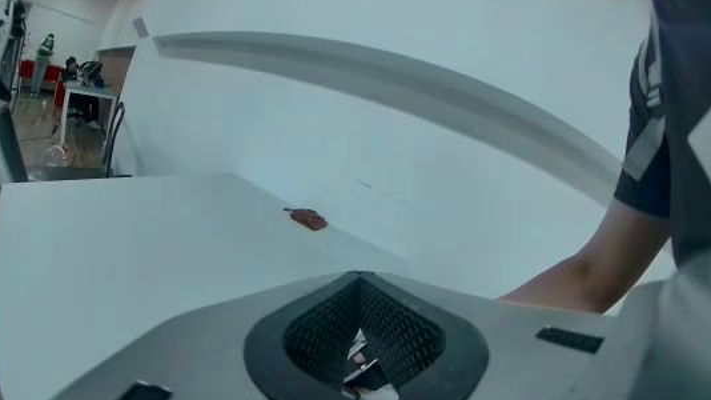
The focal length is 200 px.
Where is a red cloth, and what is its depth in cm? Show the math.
Position in the image: (309, 219)
Edge pixels: (290, 208), (325, 227)
Apparent span = sqrt((325 - 290)**2 + (227 - 208)**2) = 40 px
Actual span ~ 17.8 cm
Depth = focal length * actual span / apparent span = 200 * 17.8 / 40 = 89.0 cm
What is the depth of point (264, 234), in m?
0.62
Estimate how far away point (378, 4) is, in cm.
61.6
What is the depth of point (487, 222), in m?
0.64
